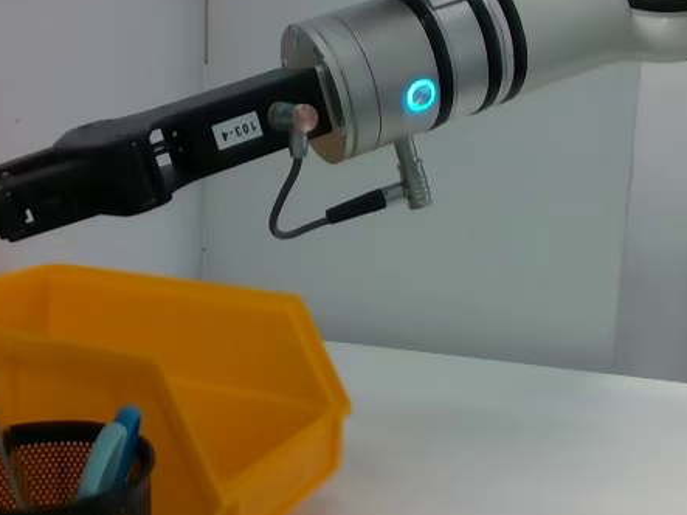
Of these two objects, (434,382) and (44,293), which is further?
(434,382)

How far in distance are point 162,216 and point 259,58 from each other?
0.178 meters

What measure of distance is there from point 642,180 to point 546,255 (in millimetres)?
1686

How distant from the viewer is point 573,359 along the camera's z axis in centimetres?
83.4

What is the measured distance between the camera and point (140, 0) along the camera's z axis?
756 millimetres

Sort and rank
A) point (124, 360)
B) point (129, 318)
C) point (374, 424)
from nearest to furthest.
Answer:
point (124, 360), point (129, 318), point (374, 424)

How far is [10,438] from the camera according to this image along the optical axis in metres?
0.376

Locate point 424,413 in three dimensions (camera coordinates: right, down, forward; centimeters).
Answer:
(5.9, 11.5, 69.6)

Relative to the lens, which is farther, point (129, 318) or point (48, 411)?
point (129, 318)

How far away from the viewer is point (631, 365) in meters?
2.472

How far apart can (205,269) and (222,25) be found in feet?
0.772

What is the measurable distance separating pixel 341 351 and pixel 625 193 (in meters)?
0.280

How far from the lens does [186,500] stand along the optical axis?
41.7 cm

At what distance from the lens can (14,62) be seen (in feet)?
1.959

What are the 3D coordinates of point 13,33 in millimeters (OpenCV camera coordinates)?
(-206, -140, 592)

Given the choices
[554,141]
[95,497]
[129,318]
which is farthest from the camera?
[554,141]

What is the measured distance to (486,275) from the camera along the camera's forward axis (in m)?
0.847

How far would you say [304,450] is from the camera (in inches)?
19.00

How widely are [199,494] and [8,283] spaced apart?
226 mm

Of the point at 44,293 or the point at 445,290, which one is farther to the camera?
the point at 445,290

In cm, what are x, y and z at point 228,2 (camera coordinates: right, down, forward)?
(-10.7, -23.8, 87.9)

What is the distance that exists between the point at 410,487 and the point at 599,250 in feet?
1.092

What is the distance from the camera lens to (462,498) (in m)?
0.560
